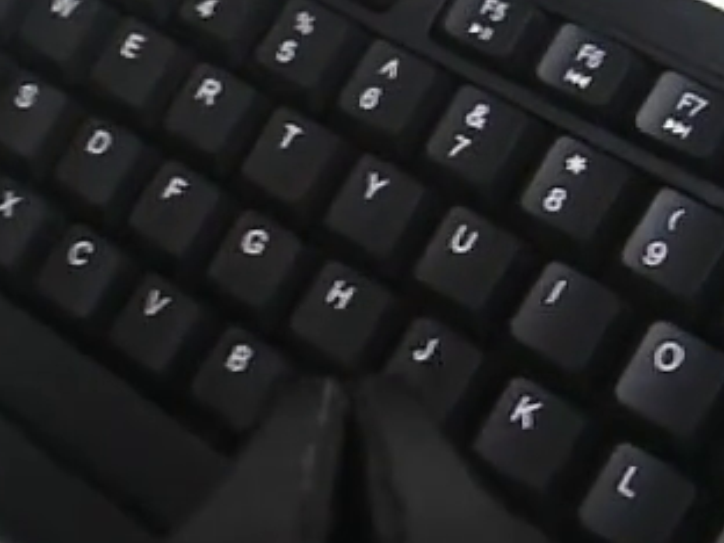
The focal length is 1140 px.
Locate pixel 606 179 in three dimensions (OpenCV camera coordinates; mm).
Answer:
(41, -15, 190)

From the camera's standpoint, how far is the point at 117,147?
21.5 centimetres

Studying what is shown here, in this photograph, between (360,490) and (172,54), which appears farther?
(172,54)

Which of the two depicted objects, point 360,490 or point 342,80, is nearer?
point 360,490

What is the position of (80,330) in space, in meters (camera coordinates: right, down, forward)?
(-0.052, 0.011, 0.213)

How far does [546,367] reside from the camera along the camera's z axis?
0.189 meters

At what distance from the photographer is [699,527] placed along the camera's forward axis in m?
0.179

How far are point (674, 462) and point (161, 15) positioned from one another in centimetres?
12.4

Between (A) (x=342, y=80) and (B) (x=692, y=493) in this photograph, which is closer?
(B) (x=692, y=493)

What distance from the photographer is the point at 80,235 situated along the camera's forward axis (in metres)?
0.214

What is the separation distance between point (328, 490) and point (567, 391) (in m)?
0.103

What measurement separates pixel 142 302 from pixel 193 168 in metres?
0.027

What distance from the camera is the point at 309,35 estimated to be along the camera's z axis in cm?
20.8

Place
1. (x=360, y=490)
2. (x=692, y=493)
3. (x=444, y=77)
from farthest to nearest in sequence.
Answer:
(x=444, y=77), (x=692, y=493), (x=360, y=490)

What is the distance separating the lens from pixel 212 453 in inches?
7.93

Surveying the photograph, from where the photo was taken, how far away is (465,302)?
7.57 inches

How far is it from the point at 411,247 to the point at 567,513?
50mm

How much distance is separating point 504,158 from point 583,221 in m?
0.017

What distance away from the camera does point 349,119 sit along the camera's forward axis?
0.671 ft

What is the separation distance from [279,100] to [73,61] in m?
0.043

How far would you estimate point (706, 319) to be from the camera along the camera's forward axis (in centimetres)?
18.5

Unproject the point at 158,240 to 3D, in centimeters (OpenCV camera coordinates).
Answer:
(-3.7, -0.6, 20.9)

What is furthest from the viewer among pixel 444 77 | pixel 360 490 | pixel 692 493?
pixel 444 77
